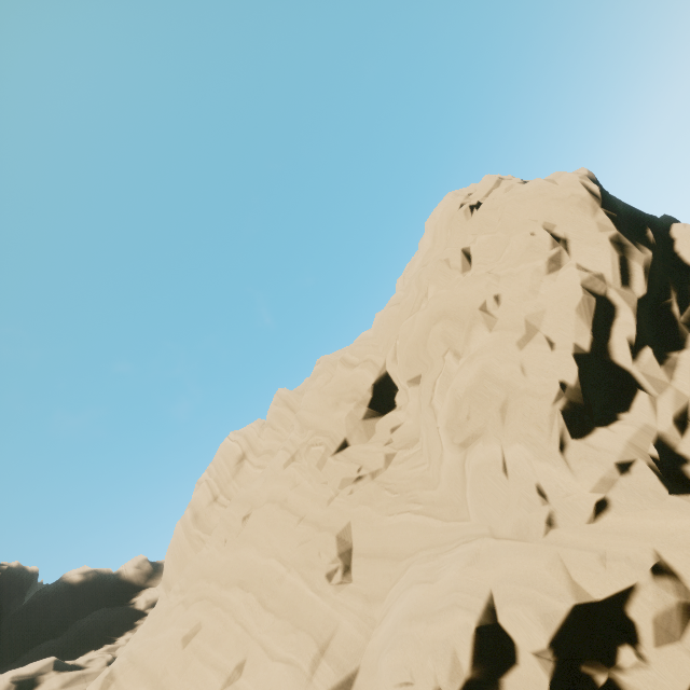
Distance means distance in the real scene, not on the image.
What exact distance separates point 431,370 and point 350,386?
611 centimetres

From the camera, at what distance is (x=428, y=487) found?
44.3ft

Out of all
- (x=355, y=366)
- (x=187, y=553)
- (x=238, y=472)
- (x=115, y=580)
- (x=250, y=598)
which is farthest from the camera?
(x=115, y=580)

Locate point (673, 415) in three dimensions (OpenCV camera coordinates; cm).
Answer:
(899, 193, 945)

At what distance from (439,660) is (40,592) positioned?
94.1m

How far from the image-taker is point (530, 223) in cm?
1385

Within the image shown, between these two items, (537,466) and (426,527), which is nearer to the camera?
(537,466)

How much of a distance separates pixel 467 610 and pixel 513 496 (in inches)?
129

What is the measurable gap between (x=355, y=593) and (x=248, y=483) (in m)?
11.7

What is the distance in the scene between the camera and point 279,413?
86.5 ft

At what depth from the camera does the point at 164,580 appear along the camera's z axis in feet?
71.1

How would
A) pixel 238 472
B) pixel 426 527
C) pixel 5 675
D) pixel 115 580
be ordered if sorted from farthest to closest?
pixel 115 580 → pixel 5 675 → pixel 238 472 → pixel 426 527

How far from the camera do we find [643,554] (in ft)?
24.2

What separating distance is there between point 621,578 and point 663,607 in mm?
790

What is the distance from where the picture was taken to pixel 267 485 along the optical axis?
19.8m

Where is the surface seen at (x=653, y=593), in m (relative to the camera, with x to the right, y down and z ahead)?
(6.34, 5.10, 7.08)

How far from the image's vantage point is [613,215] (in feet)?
41.9

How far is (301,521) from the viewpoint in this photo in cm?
1620

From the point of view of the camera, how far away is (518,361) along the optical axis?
36.0 feet

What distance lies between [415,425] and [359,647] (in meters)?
8.56

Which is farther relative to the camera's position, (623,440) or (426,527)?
(426,527)

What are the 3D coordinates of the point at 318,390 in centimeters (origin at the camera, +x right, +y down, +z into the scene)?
(-162, 280, 2111)
